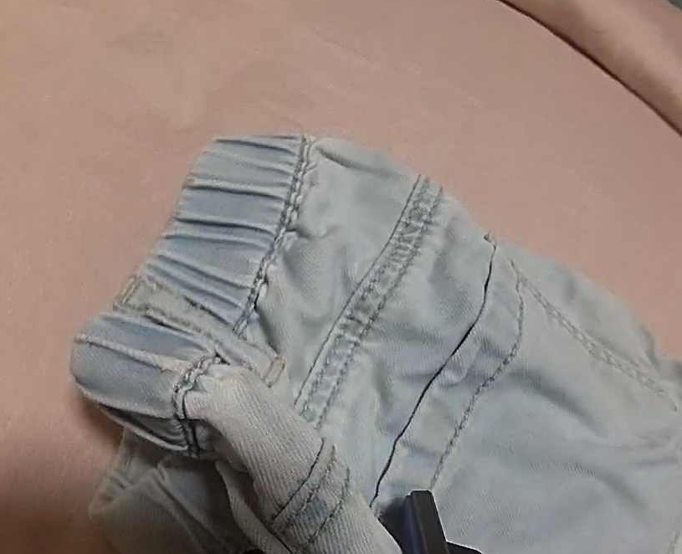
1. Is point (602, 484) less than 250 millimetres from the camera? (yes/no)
Yes.
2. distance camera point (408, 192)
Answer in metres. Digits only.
0.166
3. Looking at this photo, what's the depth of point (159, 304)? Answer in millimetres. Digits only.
130
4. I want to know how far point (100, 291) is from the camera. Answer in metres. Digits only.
0.150
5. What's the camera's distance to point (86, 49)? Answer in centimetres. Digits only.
21.5
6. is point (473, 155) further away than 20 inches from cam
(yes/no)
No.
